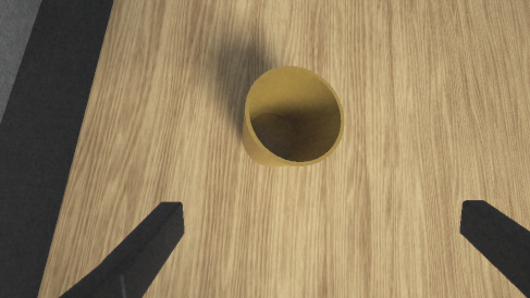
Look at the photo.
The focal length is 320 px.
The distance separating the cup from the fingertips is 19.8 centimeters.
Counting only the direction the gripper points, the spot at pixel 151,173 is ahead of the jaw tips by 14.8 centimeters.
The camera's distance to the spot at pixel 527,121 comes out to 42.5 centimeters.
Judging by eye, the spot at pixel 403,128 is 35.8 centimeters from the camera.
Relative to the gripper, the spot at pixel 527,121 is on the right.
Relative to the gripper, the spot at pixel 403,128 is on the right.
